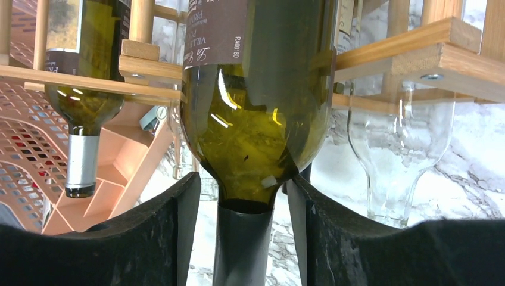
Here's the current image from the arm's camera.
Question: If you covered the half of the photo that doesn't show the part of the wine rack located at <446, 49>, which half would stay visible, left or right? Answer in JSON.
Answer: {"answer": "right"}

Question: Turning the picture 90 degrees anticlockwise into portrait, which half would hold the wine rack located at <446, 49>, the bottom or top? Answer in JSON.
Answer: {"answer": "top"}

